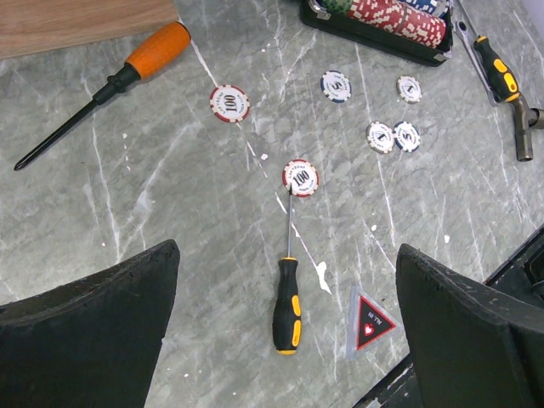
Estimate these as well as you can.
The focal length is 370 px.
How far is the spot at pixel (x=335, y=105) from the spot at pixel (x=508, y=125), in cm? 29.9
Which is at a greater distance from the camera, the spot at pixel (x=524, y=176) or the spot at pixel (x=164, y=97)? spot at pixel (x=524, y=176)
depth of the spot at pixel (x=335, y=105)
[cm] 41.7
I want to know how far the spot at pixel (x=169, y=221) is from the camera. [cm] 32.8
